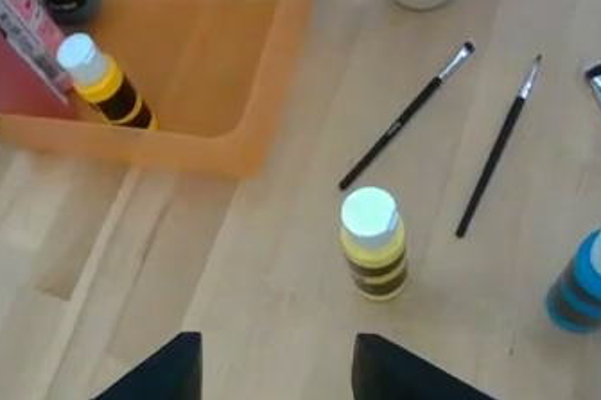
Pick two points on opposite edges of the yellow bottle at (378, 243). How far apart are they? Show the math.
Physical span ~ 3.3 cm
Opposite edges: (343, 243), (406, 243)
Span in the image = 406 - 343 = 63 px
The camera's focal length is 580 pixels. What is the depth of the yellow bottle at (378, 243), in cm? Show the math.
Depth = focal length * physical span / span in the image = 580 * 3.3 / 63 = 30.4 cm
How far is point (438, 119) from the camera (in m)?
0.40
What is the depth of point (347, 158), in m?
0.41
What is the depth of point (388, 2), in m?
0.44
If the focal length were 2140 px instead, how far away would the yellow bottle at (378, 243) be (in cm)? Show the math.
Depth = focal length * physical span / span in the image = 2140 * 3.3 / 63 = 112.1 cm
